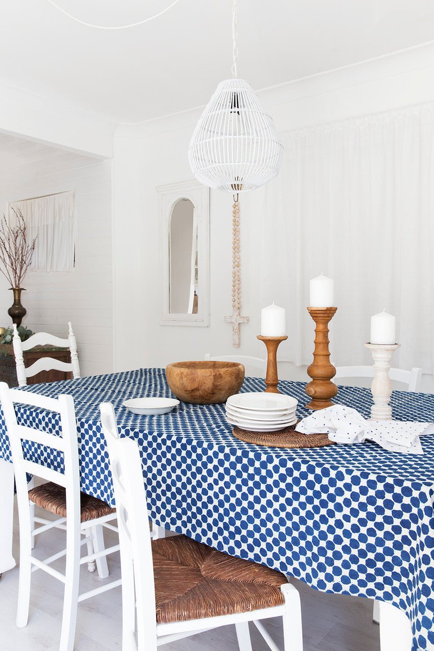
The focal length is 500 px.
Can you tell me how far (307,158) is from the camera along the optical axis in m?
3.41

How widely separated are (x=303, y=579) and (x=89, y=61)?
313 cm

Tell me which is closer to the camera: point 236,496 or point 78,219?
point 236,496

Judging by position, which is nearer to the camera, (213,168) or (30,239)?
(213,168)

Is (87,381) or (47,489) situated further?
(87,381)

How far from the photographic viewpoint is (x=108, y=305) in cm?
435

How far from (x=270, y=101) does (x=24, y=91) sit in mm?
1737

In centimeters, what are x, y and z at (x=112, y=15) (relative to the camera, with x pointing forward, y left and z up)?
(261, 54, 161)

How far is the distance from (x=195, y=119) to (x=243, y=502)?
340cm

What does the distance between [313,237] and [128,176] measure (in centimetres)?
185

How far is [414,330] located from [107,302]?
8.32 feet

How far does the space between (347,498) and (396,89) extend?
2793 millimetres

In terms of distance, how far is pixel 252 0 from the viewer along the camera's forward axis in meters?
2.45

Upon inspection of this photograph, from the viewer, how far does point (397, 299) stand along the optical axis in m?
3.09

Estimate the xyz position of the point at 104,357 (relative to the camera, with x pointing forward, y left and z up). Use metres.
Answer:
(4.38, 0.98, -0.28)

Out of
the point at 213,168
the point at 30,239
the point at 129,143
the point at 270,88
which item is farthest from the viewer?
the point at 30,239

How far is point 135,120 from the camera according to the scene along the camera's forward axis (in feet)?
13.7

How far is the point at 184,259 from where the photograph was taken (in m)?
4.14

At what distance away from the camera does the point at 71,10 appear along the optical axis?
2570 mm

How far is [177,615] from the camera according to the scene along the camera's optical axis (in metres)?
1.14

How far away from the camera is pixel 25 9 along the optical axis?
256cm

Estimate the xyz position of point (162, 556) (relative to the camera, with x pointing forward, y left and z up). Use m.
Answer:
(1.40, 0.15, -0.64)

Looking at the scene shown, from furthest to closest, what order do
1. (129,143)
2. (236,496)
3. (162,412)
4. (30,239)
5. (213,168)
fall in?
(30,239) → (129,143) → (213,168) → (162,412) → (236,496)
